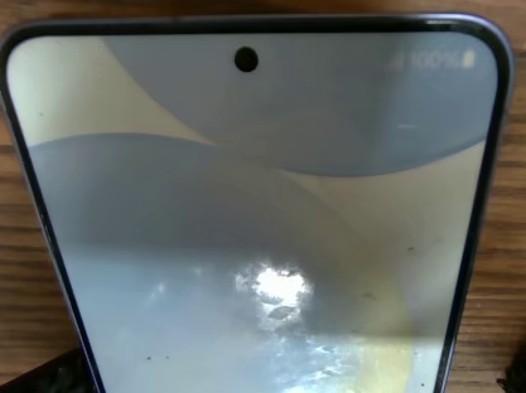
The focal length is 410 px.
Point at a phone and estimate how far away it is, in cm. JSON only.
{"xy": [257, 151], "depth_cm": 6.6}
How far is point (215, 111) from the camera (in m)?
0.06
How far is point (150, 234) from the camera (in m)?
0.07
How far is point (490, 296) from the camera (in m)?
0.09
